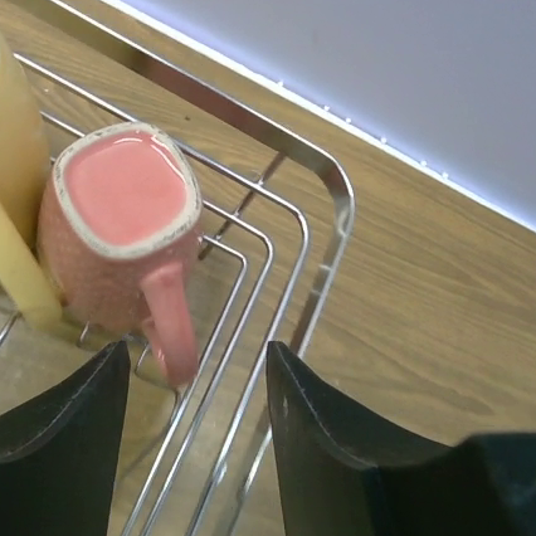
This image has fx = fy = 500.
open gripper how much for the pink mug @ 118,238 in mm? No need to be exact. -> 57 mm
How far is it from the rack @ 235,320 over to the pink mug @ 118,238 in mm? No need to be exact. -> Just about 137 mm.
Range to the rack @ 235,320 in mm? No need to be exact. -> About 277 mm.
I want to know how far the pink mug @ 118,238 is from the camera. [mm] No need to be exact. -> Roughly 151 mm from the viewpoint.
